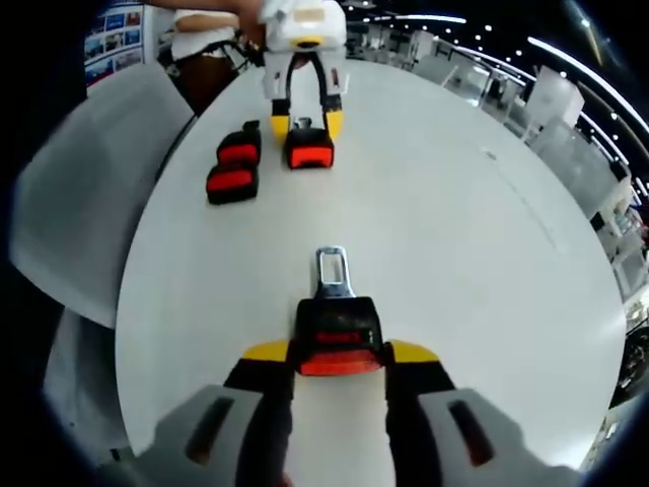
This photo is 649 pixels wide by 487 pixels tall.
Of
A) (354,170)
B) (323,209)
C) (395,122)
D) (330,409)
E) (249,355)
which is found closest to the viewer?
(249,355)

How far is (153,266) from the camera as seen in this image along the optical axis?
0.476 ft

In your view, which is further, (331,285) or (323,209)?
(323,209)

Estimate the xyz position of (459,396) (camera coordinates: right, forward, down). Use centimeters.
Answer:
(4.5, 5.1, 5.2)

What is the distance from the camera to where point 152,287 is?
0.134 meters

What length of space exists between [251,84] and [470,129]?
0.674 m

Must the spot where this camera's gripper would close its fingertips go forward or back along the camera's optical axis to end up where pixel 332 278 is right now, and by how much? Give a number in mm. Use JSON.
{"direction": "forward", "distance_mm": 28}

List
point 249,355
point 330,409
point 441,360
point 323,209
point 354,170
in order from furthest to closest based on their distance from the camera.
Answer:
point 354,170
point 323,209
point 441,360
point 330,409
point 249,355

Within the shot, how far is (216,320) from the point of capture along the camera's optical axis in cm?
13.0

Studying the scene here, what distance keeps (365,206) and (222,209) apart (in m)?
0.140

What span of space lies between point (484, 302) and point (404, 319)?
0.282 feet

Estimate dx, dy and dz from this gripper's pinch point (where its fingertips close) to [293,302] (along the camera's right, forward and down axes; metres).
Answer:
(-0.030, 0.019, -0.024)

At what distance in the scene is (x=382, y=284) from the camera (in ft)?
0.519

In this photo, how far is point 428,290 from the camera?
0.158m

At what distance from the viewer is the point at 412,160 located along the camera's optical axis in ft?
0.876

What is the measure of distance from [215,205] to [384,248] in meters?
0.167

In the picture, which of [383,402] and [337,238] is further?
[337,238]

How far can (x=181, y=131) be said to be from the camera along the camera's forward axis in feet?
0.945

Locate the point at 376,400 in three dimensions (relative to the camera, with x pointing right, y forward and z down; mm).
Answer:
(29, 110, 97)

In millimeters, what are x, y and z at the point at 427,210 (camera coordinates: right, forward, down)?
(103, 211, -41)

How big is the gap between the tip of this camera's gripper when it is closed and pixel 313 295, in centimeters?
4.0

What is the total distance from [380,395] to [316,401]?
0.134 feet

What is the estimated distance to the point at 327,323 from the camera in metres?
0.114

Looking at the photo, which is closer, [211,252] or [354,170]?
[211,252]

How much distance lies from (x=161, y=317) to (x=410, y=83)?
1144mm

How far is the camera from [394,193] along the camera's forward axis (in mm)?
220

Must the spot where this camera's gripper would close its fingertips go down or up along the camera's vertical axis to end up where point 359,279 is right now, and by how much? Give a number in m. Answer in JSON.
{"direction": "up", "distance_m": 0.038}
